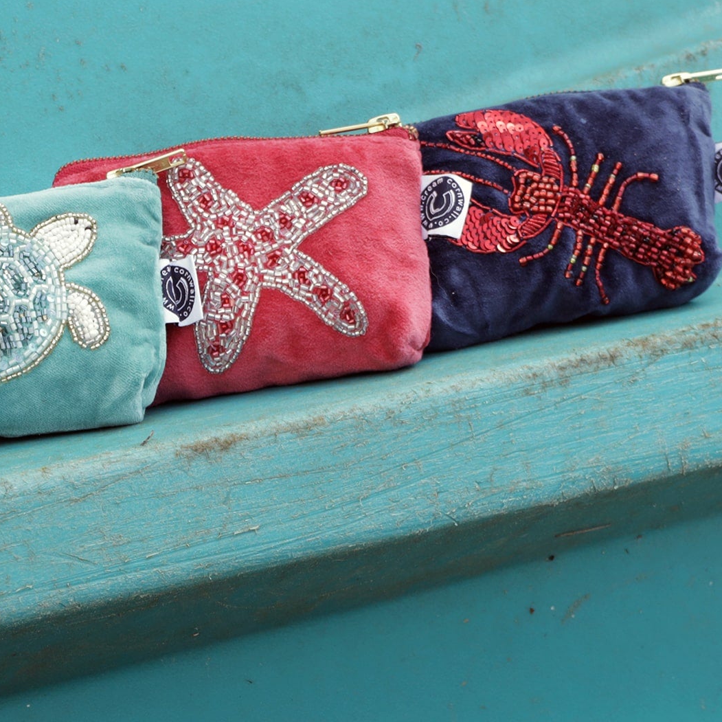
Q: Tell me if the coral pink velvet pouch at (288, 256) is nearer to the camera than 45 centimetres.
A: no
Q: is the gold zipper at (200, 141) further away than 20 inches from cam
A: yes
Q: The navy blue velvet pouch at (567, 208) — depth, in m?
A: Roughly 0.631 metres.
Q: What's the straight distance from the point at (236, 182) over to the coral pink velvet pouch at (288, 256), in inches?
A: About 1.4 inches.
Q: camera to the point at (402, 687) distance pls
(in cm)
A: The depth is 56.7 centimetres.
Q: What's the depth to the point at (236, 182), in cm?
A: The depth is 63.1 centimetres.
